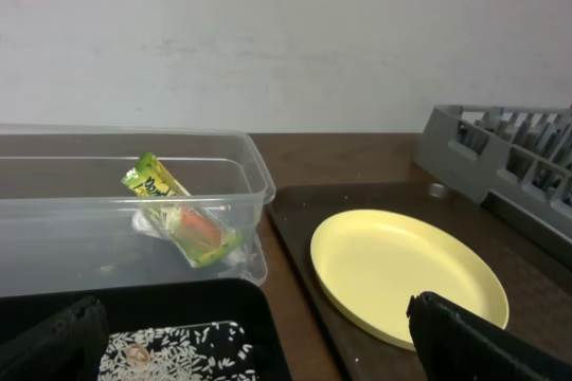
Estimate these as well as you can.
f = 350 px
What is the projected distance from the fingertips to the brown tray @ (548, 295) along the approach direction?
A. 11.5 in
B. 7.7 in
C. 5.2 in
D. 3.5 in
B.
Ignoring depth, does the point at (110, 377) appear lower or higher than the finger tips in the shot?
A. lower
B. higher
A.
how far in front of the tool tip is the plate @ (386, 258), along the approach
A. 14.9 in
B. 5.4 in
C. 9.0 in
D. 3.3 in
C.
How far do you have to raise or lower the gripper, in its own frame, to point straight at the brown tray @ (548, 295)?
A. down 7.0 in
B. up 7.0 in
A.
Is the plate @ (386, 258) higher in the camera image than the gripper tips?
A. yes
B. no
A.
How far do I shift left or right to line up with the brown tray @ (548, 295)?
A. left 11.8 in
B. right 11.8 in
B.
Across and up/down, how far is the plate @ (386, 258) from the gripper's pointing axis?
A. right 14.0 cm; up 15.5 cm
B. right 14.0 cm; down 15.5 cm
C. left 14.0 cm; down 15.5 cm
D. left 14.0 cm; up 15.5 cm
B.
